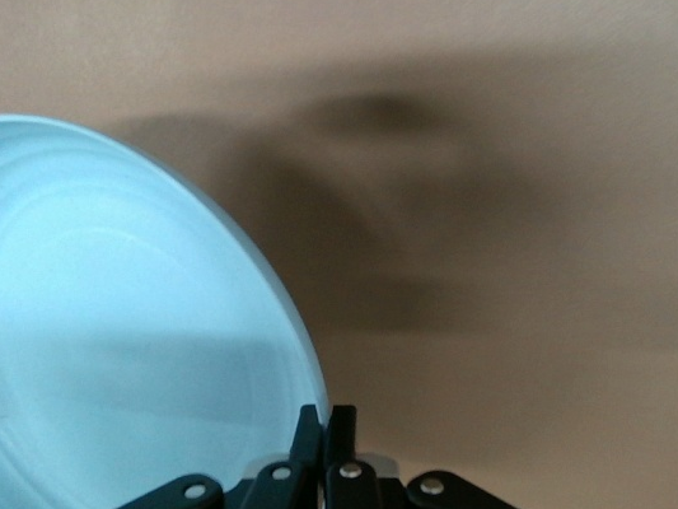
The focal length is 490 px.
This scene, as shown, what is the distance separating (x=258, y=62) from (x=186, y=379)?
0.451ft

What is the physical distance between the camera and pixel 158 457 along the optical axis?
8.29 inches

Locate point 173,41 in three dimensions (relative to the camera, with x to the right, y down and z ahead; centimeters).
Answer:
(-7.6, -9.8, 22.7)

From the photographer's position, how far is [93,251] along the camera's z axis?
18.7cm

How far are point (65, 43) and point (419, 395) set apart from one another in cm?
25.1

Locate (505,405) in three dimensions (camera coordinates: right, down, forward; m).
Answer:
(0.083, 0.075, 0.241)

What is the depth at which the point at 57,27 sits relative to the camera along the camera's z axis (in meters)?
0.245

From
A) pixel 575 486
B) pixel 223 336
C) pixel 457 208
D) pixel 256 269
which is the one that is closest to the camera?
pixel 256 269

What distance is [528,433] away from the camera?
24.2 centimetres

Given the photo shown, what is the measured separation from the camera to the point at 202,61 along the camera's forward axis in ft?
0.741

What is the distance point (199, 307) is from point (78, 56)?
155 mm

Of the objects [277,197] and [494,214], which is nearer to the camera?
[494,214]

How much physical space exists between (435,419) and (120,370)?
155mm

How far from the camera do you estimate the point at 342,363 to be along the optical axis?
0.262 metres

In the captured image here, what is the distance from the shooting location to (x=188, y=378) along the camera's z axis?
197mm

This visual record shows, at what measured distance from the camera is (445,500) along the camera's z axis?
103 mm

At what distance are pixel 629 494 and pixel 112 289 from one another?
25.6 centimetres

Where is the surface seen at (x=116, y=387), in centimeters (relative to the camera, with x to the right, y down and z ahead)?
(-9.3, 5.6, 21.0)

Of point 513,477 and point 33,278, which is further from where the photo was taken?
point 513,477

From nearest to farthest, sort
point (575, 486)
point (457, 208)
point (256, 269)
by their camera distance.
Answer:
point (256, 269) → point (457, 208) → point (575, 486)

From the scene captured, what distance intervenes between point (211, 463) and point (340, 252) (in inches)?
4.20

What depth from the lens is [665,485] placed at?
8.89 inches
